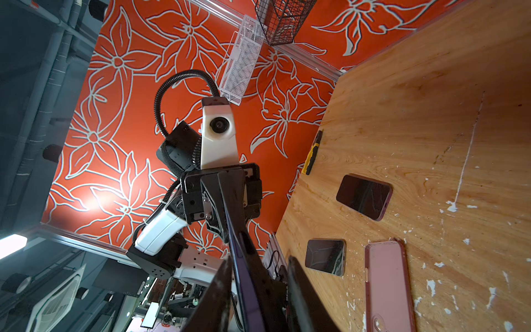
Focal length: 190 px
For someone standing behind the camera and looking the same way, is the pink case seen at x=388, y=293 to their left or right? right
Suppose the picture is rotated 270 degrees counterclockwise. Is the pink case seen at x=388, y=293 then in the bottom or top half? bottom
